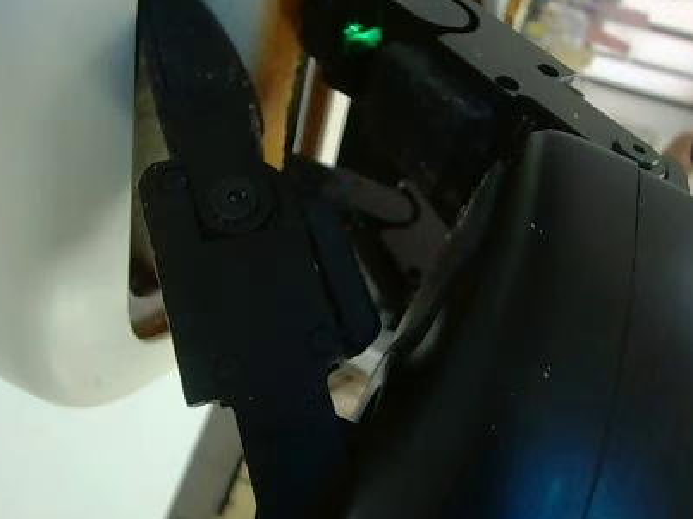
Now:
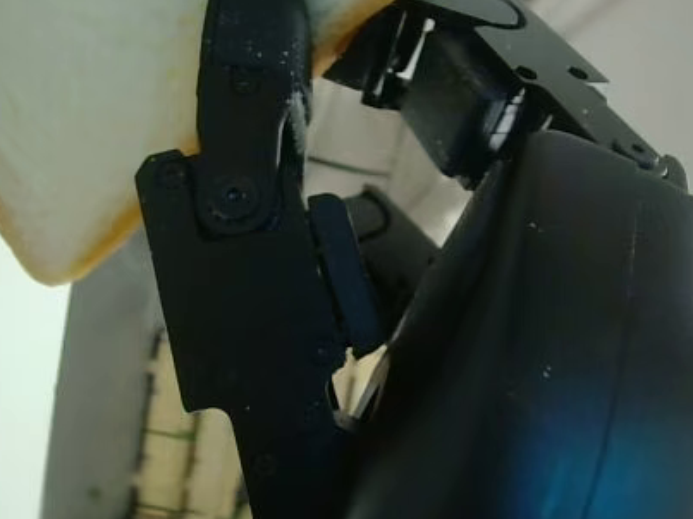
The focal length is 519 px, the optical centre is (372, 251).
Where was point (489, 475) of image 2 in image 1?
on the gripper
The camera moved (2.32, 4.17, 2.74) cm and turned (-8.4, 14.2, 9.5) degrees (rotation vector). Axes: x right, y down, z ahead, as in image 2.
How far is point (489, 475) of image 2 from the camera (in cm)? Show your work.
In image 1: it moves with the camera, so can't triangulate
Depth ~ 5.5 cm
